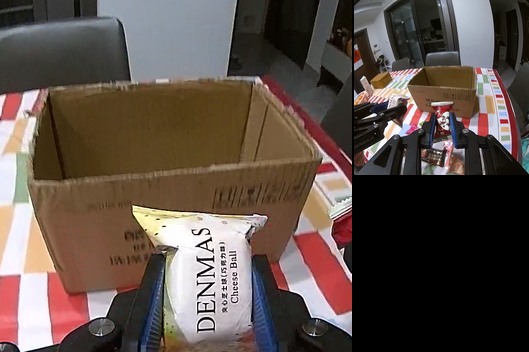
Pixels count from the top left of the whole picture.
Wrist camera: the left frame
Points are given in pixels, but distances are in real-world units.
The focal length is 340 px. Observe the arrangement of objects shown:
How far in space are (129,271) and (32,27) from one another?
67.1cm

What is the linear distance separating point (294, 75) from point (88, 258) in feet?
9.145

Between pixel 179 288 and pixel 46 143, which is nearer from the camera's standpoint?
pixel 179 288

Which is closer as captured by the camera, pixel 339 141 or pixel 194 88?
pixel 194 88

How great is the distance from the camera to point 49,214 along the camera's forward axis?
23.5cm

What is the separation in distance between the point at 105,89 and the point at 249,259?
27.2 centimetres

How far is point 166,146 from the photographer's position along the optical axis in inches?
15.62

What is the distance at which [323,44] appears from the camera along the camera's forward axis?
2381 millimetres

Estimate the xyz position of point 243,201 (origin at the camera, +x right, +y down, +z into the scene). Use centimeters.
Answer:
(5.4, 2.0, 26.7)

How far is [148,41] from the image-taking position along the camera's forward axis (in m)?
1.383

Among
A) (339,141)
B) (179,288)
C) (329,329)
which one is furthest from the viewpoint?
(339,141)

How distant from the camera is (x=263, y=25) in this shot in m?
3.373

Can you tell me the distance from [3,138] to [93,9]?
37.22 inches

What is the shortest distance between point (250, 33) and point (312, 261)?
3.555 metres

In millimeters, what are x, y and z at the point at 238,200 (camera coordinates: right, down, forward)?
(50, 19, 265)

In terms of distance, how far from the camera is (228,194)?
258mm

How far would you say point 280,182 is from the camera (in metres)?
0.262

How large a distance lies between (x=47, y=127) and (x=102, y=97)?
0.065 metres

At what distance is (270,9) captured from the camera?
10.596 ft

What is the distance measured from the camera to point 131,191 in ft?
0.776

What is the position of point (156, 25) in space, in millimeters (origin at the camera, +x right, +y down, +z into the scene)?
(-94, -640, 1342)

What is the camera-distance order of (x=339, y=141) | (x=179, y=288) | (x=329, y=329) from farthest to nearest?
(x=339, y=141), (x=179, y=288), (x=329, y=329)

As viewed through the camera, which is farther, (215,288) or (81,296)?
(81,296)
